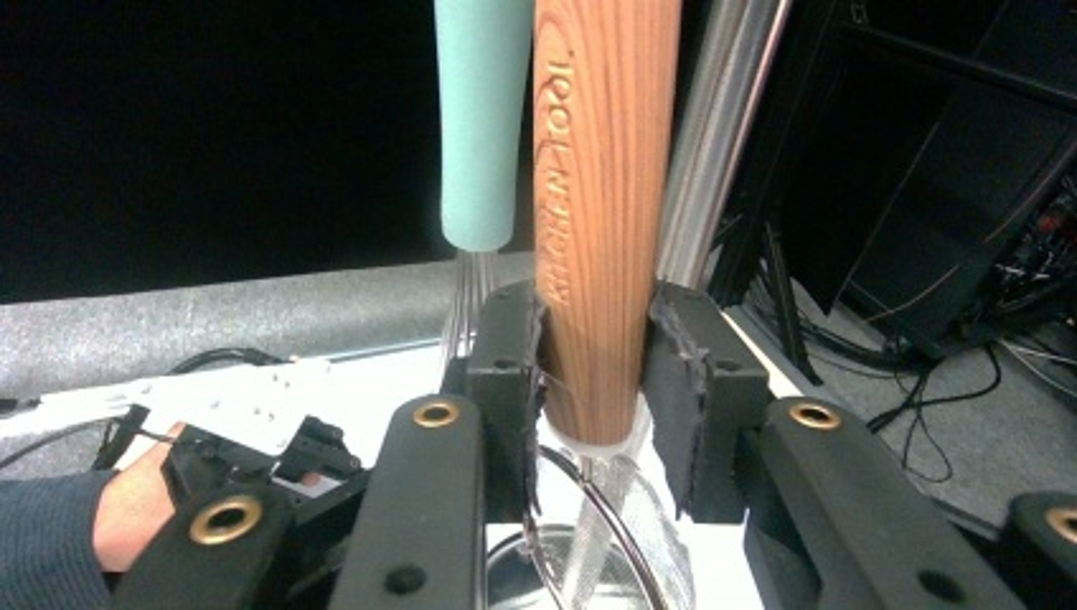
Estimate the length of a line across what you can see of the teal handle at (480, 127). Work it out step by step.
Physical size: about 2.2 cm
Edge pixels: (440, 127), (521, 127)
Size in pixels = 521 - 440 = 81 px
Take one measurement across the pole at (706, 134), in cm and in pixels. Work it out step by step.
Physical size: about 1.5 cm
Edge pixels: (681, 127), (740, 145)
Size in pixels = sqrt((740 - 681)^2 + (145 - 127)^2) = 62 px
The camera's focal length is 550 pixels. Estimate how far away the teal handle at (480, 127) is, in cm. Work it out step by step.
Depth = focal length * physical size / size in pixels = 550 * 2.2 / 81 = 14.9 cm
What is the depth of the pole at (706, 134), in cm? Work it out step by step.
Depth = focal length * physical size / size in pixels = 550 * 1.5 / 62 = 13.3 cm
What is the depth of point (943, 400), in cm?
144.0
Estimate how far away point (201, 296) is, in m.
1.373
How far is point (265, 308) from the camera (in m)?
1.352
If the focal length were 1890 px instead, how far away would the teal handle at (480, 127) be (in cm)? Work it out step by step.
Depth = focal length * physical size / size in pixels = 1890 * 2.2 / 81 = 51.3 cm
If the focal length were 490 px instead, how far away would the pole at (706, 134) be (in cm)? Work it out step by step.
Depth = focal length * physical size / size in pixels = 490 * 1.5 / 62 = 11.9 cm
